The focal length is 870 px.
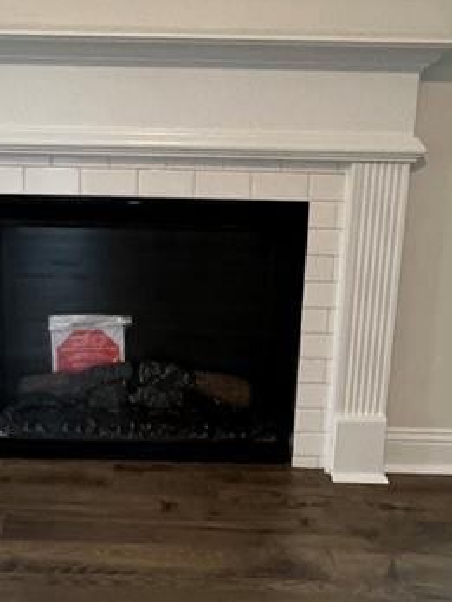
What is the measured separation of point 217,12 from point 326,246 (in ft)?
2.24

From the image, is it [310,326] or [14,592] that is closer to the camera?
[14,592]

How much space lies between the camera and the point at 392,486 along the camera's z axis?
8.19ft

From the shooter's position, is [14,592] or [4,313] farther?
[4,313]

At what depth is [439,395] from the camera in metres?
2.53

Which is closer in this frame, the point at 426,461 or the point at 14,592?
the point at 14,592

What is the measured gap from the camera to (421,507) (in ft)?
7.88

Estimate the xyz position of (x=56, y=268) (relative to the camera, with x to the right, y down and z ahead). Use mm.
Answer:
(-479, -91, 2421)

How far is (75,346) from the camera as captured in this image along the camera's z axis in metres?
2.51

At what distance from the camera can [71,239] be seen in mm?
2384

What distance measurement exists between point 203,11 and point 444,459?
1.43 meters

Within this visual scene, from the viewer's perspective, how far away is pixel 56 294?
2.45 meters

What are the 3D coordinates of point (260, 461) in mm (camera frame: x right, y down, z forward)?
(97, 458, 2550)

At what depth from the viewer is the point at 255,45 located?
6.83ft

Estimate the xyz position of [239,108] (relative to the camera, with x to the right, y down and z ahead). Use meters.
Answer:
(0.03, -0.50, 2.20)

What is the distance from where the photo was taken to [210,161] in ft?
7.46

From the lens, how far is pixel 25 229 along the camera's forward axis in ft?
7.74

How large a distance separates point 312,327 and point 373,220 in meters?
0.35

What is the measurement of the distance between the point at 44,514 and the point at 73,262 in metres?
0.68

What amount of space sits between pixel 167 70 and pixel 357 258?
709 millimetres

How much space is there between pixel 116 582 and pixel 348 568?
55 cm
